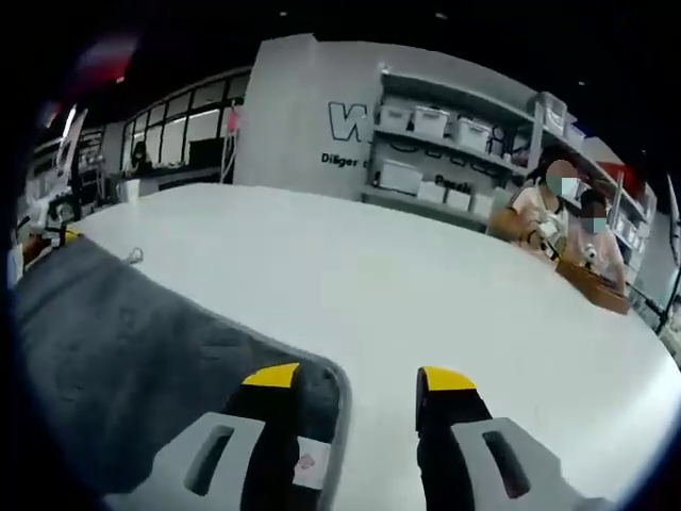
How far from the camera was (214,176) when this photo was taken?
2293 millimetres

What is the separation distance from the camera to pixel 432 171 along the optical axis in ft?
7.25

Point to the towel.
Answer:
(138,341)

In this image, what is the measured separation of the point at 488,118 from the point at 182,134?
16.776ft

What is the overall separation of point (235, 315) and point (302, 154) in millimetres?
2611

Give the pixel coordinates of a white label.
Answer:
[311,464]

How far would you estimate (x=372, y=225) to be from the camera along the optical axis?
544mm

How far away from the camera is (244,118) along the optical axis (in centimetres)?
214.1

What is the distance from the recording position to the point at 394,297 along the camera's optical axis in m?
0.26

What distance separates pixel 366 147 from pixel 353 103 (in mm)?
564

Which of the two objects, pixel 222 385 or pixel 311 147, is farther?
pixel 311 147

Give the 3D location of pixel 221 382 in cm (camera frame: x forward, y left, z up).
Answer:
(11.7, 8.7, -7.9)

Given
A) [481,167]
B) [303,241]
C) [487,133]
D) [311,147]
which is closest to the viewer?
[303,241]

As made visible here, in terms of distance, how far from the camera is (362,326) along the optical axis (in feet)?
0.68

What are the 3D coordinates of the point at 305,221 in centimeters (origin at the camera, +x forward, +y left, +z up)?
(48.2, 10.3, 9.4)

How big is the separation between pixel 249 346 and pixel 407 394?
0.408ft

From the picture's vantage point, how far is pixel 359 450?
0.320 ft

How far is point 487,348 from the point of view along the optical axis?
7.67 inches

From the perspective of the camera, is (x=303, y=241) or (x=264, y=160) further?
(x=264, y=160)
